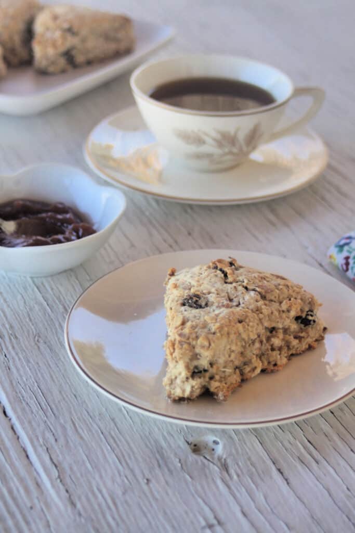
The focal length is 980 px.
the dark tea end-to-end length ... 3 inches
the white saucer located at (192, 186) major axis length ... 6 inches
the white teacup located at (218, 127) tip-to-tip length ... 4 inches
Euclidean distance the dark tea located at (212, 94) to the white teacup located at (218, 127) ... 2 inches
